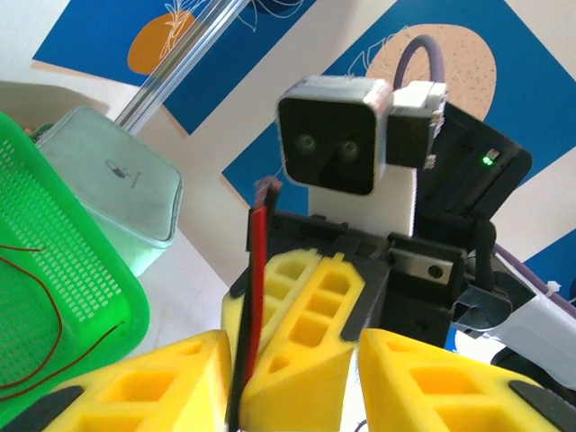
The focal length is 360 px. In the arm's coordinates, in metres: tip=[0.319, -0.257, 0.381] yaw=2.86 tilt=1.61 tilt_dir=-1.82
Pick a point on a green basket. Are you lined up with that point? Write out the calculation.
Green basket: at (96, 292)
Where the gripper would land, going straight down: (256, 376)
Error right in the picture: about -0.043 m
Error up in the picture: about 0.285 m
Picture right, in the arm's axes = (cos(yaw), sin(yaw)) = (cos(2.86), sin(2.86)) = (-0.961, 0.278)
Picture up, in the arm's axes = (-sin(yaw), cos(yaw)) = (-0.278, -0.961)
Move = error right * picture right + error up * picture up = -0.043 * (-0.961, 0.278) + 0.285 * (-0.278, -0.961) = (-0.038, -0.286) m
Target = tip + move = (0.319, -0.257) + (-0.038, -0.286) = (0.281, -0.543) m
Length of the move = sqrt((-0.038)^2 + (-0.286)^2) = 0.289 m
Lined up (within 0.02 m)? 0.289 >= 0.02, so no
